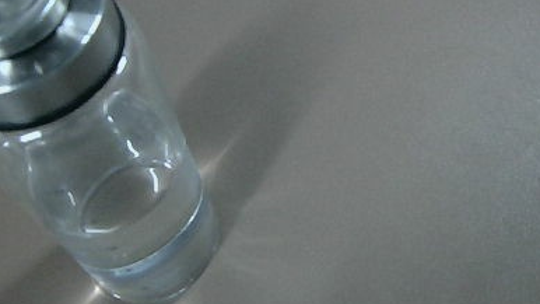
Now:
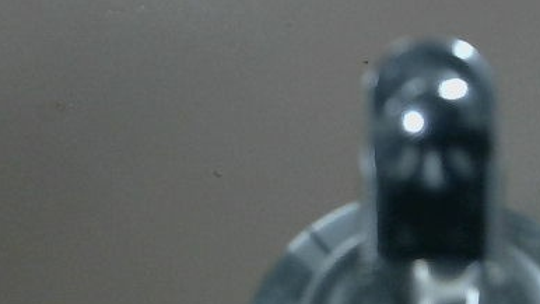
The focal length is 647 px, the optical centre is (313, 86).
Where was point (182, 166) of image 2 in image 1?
out of view
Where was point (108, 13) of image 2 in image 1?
out of view
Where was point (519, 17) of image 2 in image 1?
out of view
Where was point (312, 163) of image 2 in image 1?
out of view
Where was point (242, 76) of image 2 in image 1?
out of view
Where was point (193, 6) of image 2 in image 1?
out of view
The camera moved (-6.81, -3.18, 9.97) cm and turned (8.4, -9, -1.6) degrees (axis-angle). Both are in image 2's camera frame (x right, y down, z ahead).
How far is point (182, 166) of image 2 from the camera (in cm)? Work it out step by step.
Match in image 1: out of view, so can't triangulate
Estimated depth ≈ 31.1 cm
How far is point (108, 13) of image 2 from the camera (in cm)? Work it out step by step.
Match in image 1: out of view, so can't triangulate
Estimated depth ≈ 39.4 cm
